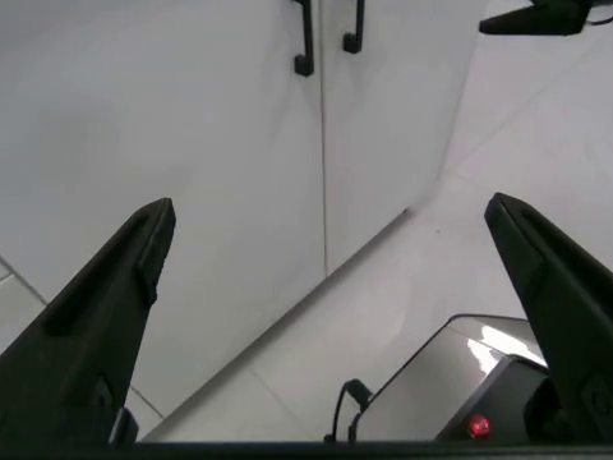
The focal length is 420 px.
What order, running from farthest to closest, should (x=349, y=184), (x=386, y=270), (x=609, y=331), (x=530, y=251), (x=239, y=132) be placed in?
(x=386, y=270) > (x=349, y=184) > (x=239, y=132) > (x=530, y=251) > (x=609, y=331)

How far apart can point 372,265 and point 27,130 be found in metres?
0.80

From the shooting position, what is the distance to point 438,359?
601mm

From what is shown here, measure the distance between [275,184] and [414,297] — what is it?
20.80 inches

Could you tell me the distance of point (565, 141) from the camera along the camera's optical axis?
1271mm

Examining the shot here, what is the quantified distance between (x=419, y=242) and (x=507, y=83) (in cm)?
79.9

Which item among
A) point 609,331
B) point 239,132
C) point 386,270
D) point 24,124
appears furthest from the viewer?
point 386,270

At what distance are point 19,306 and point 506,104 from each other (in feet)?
4.78

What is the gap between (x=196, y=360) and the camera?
0.66 metres

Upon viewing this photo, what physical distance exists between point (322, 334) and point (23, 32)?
29.66 inches

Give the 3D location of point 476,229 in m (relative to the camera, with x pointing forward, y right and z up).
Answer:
(1.076, 0.437, 0.002)

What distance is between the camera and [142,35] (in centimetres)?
35.2

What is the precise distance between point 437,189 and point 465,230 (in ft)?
0.49

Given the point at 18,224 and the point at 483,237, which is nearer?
the point at 18,224

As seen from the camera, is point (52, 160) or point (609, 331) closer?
point (609, 331)

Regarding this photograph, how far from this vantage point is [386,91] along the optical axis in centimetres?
65.8

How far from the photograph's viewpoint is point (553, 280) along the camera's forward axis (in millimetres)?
100

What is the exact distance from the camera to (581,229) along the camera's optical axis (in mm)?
1071

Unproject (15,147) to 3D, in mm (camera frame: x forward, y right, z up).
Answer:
(326, -228, 65)

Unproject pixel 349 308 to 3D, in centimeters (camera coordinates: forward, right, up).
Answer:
(94.6, 9.6, -17.8)

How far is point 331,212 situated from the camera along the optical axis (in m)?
0.73

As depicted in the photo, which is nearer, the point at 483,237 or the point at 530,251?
the point at 530,251

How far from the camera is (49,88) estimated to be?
12.68 inches
